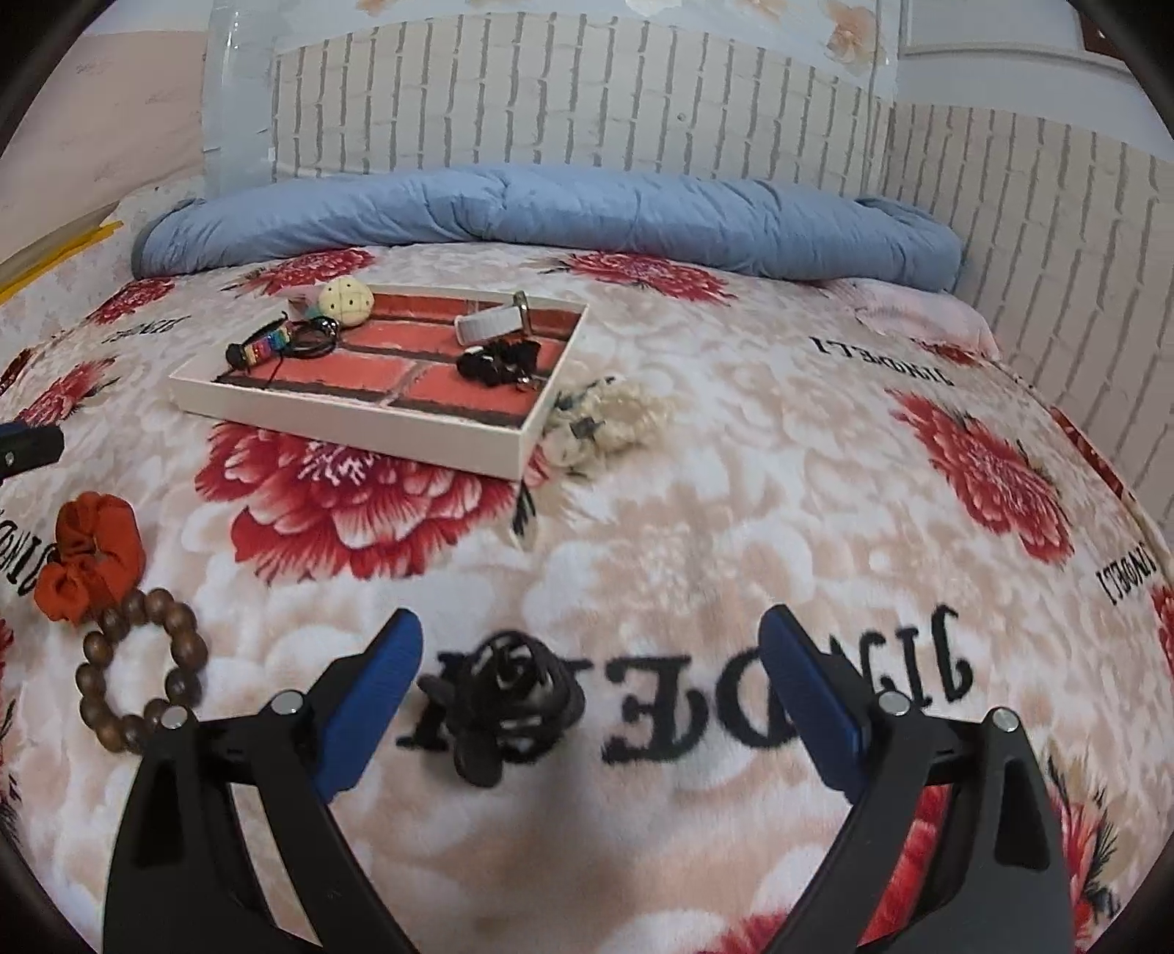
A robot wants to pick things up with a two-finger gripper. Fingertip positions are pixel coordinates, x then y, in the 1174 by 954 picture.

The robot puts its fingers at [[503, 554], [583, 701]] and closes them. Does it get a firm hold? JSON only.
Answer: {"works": false, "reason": "slips"}

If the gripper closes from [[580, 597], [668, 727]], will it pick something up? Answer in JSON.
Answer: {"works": false, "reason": "misses"}

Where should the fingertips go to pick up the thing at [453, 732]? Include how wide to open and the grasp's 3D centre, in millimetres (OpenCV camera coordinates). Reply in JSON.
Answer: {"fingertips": [[425, 753], [577, 669]], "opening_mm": 64, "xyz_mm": [-29, 80, 142]}

